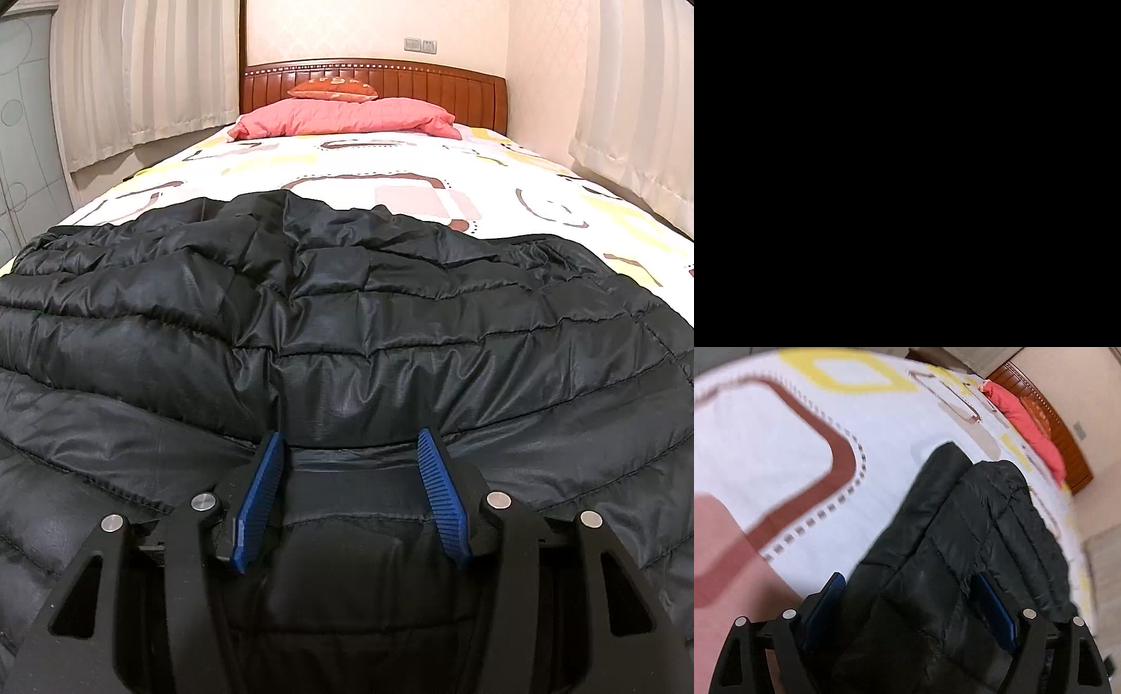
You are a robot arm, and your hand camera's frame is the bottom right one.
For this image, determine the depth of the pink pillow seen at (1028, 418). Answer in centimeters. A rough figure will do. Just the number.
98
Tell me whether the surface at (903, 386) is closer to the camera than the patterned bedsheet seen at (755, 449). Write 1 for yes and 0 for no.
0
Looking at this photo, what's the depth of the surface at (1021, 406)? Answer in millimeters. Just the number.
974
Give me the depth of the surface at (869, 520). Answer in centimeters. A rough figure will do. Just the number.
15
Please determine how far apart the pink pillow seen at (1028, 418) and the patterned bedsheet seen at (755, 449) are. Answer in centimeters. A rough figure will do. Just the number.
143
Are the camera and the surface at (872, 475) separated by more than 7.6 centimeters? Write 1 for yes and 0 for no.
1
